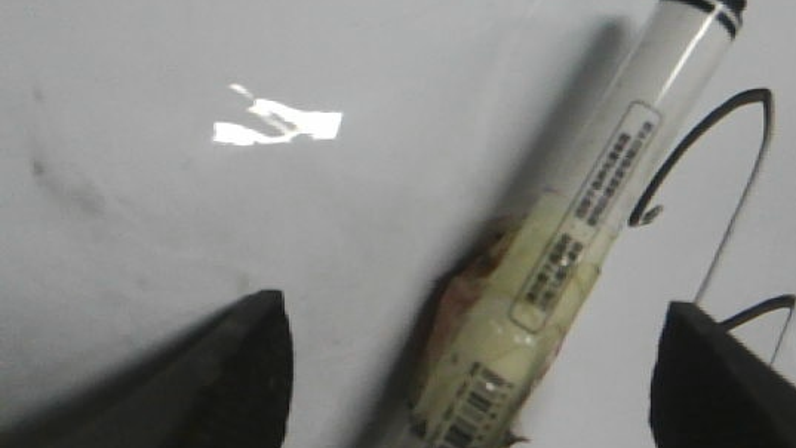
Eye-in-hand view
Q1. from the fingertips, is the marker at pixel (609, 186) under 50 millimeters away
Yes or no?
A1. Yes

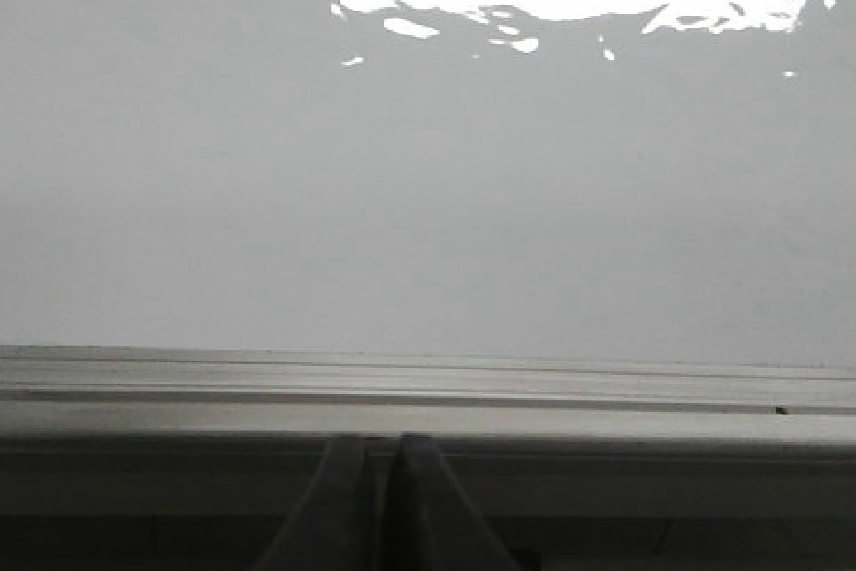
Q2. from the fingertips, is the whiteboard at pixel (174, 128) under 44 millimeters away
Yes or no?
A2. No

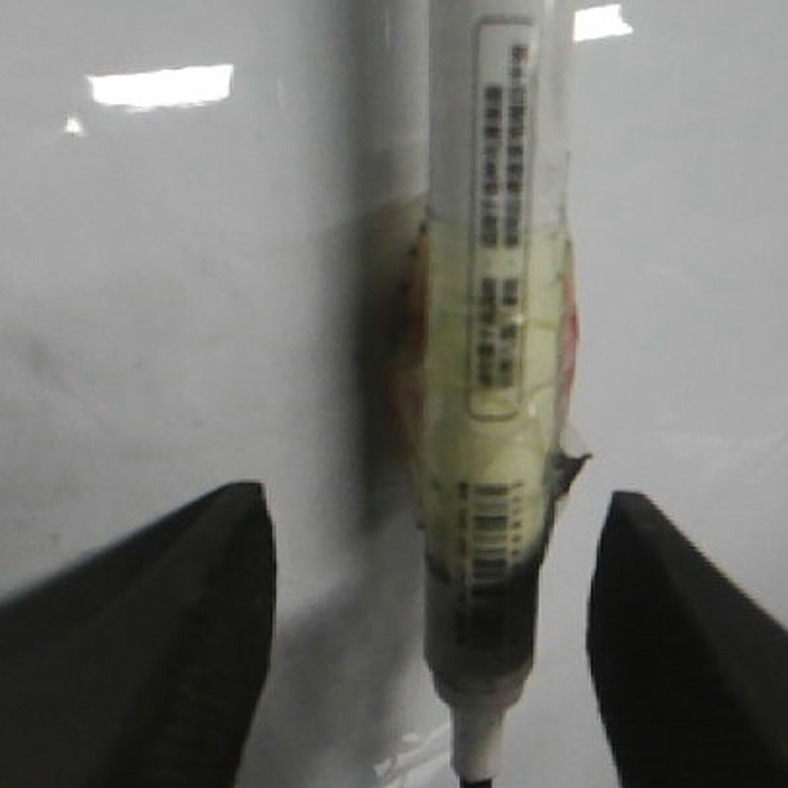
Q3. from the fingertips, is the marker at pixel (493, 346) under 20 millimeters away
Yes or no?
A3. No

